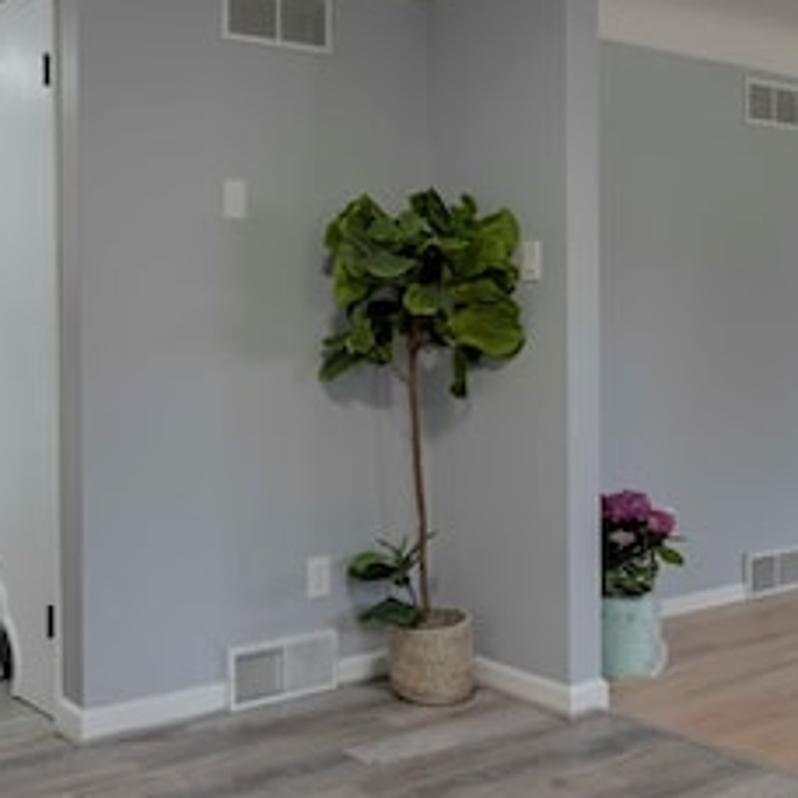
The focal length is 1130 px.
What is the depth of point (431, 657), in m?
3.53
